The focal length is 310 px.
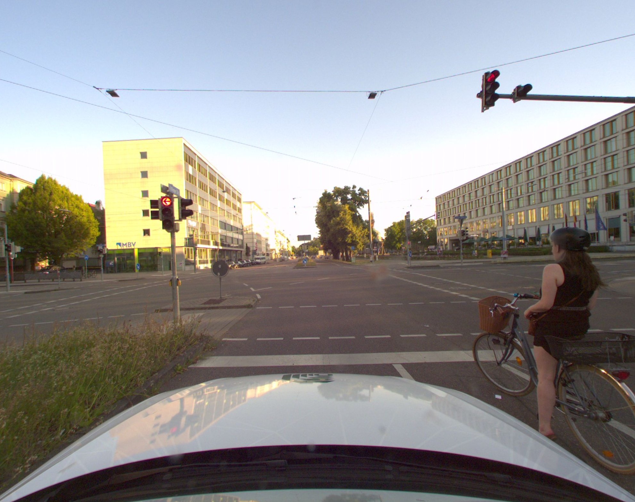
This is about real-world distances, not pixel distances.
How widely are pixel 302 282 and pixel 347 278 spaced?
3.23m

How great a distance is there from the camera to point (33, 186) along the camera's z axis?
1763 inches

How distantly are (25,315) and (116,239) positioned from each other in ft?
157

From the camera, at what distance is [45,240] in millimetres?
42896

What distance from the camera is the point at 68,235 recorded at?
48.4m

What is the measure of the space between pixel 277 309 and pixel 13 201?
208 ft

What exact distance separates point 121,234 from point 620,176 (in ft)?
280

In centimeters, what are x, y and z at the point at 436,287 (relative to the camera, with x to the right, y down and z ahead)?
(536, 163, 1435)

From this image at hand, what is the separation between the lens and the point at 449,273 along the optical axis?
66.4ft

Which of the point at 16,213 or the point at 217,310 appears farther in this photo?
the point at 16,213

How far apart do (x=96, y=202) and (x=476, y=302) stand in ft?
305

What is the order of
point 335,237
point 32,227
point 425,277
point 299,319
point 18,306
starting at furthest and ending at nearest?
point 335,237 > point 32,227 > point 425,277 > point 18,306 > point 299,319

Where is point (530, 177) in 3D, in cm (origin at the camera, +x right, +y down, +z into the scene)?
(5046, -1720, 7651)

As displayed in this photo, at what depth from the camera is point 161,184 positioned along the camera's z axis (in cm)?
762

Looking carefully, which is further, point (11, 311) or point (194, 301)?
point (11, 311)

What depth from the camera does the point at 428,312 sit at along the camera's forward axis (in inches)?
337

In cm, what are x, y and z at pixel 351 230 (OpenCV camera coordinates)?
(620, -367, 5723)

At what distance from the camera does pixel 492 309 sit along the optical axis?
12.0ft

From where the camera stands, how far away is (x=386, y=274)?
21.8m

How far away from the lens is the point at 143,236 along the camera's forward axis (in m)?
52.4

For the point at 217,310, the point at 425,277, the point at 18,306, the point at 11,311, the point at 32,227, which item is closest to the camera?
the point at 217,310

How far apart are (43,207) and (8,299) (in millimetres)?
37746

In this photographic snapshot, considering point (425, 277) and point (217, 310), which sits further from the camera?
point (425, 277)
